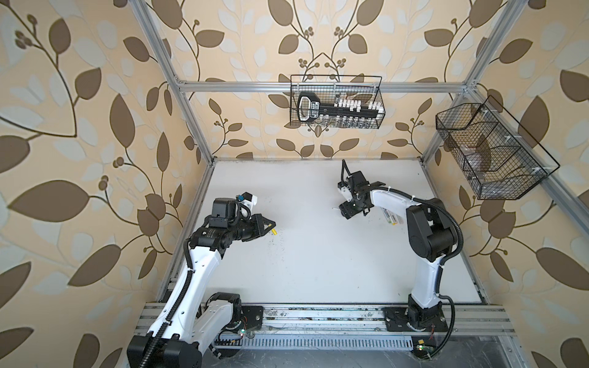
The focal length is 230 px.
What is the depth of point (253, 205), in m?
0.718
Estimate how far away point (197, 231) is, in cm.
55.1
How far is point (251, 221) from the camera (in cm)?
68.4
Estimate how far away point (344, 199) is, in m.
0.929
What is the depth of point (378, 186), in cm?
73.2
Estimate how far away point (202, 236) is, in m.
0.539
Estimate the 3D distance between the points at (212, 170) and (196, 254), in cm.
79.3
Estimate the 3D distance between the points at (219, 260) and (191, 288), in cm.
8.9
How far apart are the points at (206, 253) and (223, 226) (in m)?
0.097
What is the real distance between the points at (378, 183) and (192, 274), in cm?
59.5
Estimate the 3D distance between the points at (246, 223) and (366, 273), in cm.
50.3
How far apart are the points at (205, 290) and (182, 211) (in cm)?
64.4
